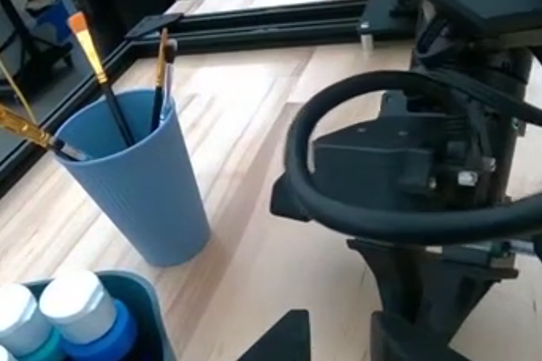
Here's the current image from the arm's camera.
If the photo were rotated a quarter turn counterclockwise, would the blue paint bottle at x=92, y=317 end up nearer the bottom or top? bottom
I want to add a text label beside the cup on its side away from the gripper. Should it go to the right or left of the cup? left
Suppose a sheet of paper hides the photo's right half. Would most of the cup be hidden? no
